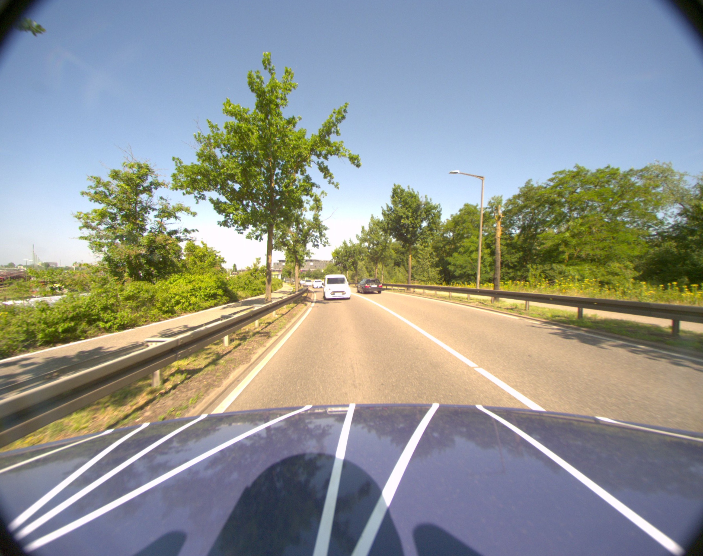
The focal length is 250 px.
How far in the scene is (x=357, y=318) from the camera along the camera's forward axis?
1005 centimetres

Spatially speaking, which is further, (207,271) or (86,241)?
(207,271)

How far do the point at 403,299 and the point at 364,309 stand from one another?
18.0ft

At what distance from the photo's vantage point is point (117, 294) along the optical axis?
741 cm

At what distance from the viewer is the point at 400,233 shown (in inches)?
867

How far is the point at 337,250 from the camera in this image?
190ft

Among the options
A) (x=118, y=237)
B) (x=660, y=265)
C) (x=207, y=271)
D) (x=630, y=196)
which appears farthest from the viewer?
(x=630, y=196)

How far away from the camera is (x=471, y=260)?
90.8 feet

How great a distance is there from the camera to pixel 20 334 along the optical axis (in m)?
4.81

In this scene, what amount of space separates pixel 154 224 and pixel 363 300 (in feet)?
38.9

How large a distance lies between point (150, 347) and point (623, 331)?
11.5 metres

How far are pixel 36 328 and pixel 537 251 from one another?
33.4 metres

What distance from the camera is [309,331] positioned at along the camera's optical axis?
7.81 metres

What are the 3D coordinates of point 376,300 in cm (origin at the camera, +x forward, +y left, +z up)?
(1672, -159, -136)

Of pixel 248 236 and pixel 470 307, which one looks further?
pixel 248 236

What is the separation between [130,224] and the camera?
10700mm

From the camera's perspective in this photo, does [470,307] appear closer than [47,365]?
No

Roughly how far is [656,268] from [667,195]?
7713 mm

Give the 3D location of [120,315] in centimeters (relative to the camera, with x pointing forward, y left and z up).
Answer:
(737, 695, -105)

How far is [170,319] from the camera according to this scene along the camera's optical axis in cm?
882

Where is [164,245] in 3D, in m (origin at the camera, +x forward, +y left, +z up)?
(10.16, 7.74, 1.44)

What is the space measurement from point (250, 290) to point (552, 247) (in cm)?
2628

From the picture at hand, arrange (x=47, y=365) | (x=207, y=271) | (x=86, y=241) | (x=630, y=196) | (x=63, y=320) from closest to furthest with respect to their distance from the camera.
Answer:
(x=47, y=365)
(x=63, y=320)
(x=86, y=241)
(x=207, y=271)
(x=630, y=196)
